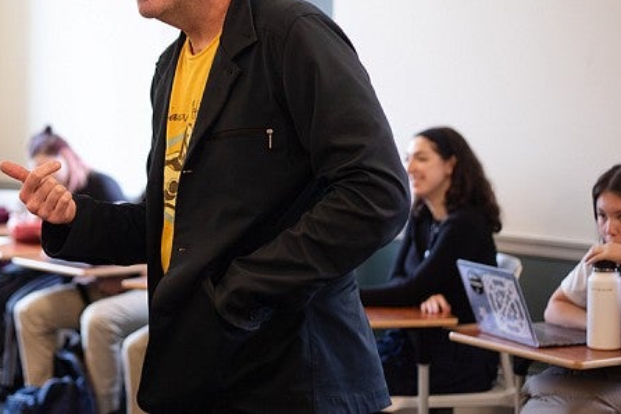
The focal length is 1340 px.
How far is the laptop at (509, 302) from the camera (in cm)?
365.4
